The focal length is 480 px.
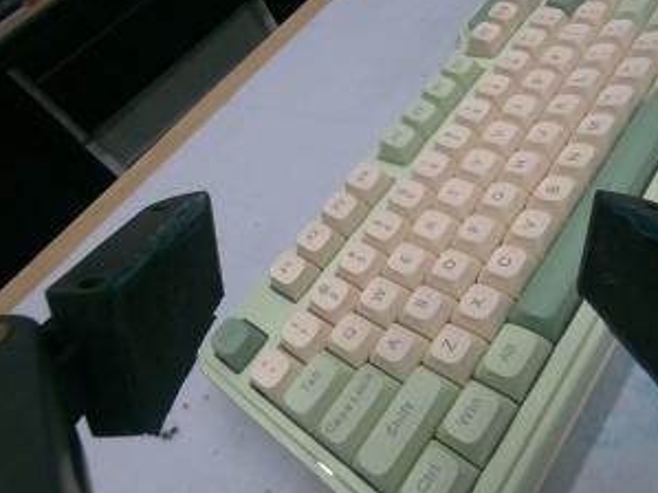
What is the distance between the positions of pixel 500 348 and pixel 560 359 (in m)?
0.019

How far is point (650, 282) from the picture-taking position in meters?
0.078

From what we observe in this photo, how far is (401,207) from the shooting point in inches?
8.20

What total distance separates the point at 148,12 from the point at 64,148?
0.503 meters

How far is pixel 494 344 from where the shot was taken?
0.155m

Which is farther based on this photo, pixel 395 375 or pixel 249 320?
pixel 249 320

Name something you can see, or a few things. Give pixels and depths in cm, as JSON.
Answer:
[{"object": "keyboard", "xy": [461, 260], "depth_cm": 18.0}]

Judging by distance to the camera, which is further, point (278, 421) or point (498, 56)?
point (498, 56)

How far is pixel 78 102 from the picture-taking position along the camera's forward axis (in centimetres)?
152.9

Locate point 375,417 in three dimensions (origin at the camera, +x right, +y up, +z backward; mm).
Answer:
(16, -58, -161)

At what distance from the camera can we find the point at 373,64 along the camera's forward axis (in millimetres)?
374

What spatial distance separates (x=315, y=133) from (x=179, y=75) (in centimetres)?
152.9

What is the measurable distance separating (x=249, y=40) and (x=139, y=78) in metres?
0.427

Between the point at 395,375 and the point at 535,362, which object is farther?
the point at 395,375

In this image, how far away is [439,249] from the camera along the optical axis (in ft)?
0.631

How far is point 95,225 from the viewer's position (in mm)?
433

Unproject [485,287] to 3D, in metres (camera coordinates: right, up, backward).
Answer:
(0.057, -0.015, -0.168)

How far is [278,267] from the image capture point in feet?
0.706
